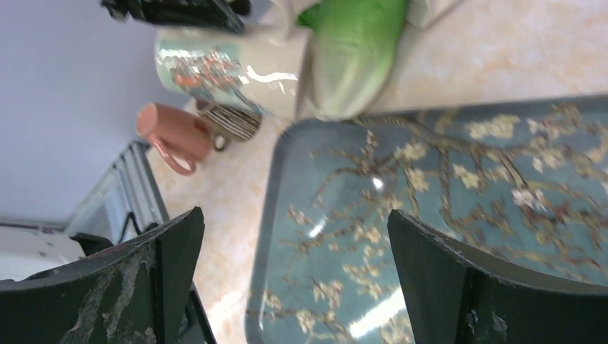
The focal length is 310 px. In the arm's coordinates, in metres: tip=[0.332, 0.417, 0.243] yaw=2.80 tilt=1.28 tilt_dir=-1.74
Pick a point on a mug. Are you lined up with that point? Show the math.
Mug: at (235, 71)
Going straight down, the gripper lands at: (400, 258)
Gap right in the picture ≈ -0.087 m
Gap up in the picture ≈ 0.149 m
Picture right, in the arm's axes = (cos(yaw), sin(yaw)) = (cos(2.80), sin(2.80)) = (-0.942, 0.335)
Picture up, in the arm's axes = (-sin(yaw), cos(yaw)) = (-0.335, -0.942)
Move = gap right × picture right + gap up × picture up = -0.087 × (-0.942, 0.335) + 0.149 × (-0.335, -0.942) = (0.032, -0.170) m
Goal = tip + move = (0.332, 0.417) + (0.032, -0.170) = (0.364, 0.247) m
Length of the move = √(0.032² + (-0.170)²) = 0.173 m
Lined up (within 0.02 m)? 0.173 ≥ 0.02, so no
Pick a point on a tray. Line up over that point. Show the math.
Tray: at (492, 170)
Going straight down, the gripper lands at: (400, 258)
Gap right in the picture ≈ 0.099 m
Gap up in the picture ≈ 0.078 m
Picture right, in the arm's axes = (cos(yaw), sin(yaw)) = (cos(2.80), sin(2.80)) = (-0.942, 0.335)
Picture up, in the arm's axes = (-sin(yaw), cos(yaw)) = (-0.335, -0.942)
Move = gap right × picture right + gap up × picture up = 0.099 × (-0.942, 0.335) + 0.078 × (-0.335, -0.942) = (-0.119, -0.040) m
Goal = tip + move = (0.332, 0.417) + (-0.119, -0.040) = (0.213, 0.377) m
Length of the move = √((-0.119)² + (-0.040)²) = 0.126 m
Lined up before moving (within 0.02 m)? 0.126 ≥ 0.02, so no
